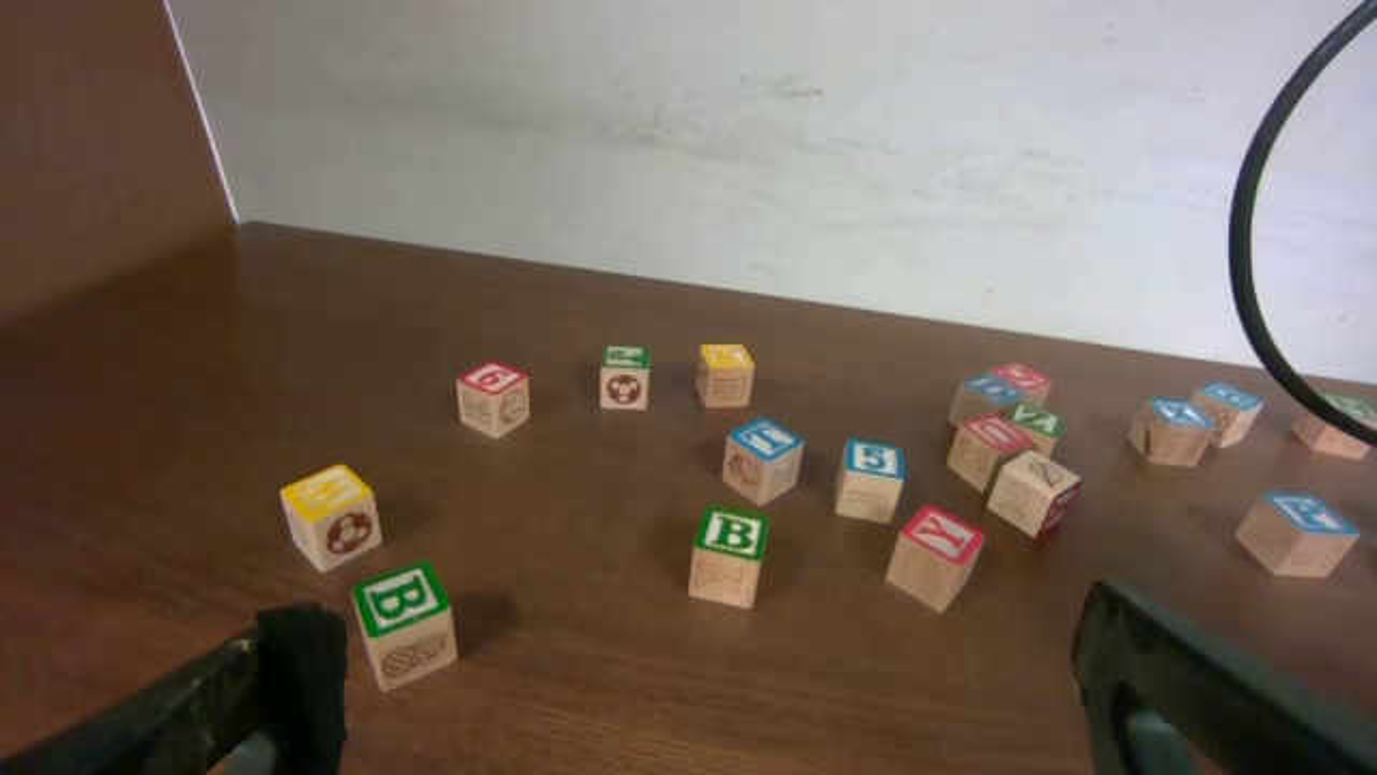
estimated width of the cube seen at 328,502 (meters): 0.041
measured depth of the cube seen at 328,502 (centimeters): 31.1
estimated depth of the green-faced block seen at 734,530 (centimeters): 31.7
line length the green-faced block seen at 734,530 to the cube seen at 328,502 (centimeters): 18.2
